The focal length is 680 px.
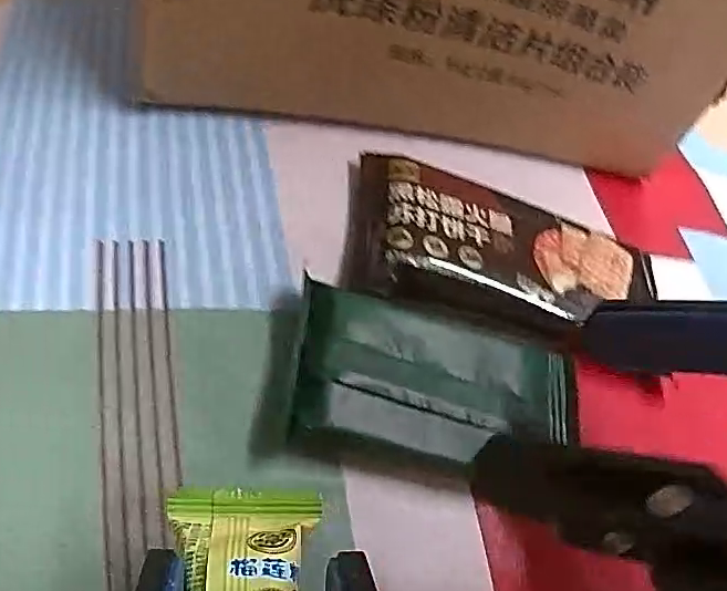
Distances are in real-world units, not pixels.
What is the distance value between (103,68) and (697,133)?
1.091 ft

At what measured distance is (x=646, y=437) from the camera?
215mm

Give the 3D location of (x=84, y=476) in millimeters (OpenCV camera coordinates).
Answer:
(-66, 42, 147)

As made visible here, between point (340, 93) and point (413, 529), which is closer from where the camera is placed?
point (413, 529)

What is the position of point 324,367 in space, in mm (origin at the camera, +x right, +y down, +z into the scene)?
(-10, 18, 172)

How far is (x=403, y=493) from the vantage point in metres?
0.173

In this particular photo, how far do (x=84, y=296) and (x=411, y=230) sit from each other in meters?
0.098

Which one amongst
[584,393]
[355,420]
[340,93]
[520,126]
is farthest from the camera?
[520,126]

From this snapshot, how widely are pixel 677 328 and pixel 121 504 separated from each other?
14.1 cm

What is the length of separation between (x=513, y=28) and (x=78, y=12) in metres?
0.176

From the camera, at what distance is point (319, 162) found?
0.237 meters

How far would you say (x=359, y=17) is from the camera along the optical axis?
0.209 metres

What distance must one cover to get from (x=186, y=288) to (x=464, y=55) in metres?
0.127

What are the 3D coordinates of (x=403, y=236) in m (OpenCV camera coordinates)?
(0.012, -0.018, 0.206)

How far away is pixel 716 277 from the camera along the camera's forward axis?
0.945 feet

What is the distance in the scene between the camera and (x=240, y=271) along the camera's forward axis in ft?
0.649

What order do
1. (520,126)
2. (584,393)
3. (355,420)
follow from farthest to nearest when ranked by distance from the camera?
(520,126) > (584,393) > (355,420)

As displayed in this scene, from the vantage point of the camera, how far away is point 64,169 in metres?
0.201

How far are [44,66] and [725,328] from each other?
0.239 meters

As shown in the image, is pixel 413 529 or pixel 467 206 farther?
pixel 467 206

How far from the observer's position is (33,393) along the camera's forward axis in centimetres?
15.5

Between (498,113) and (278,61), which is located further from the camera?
(498,113)

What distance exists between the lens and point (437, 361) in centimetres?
17.9
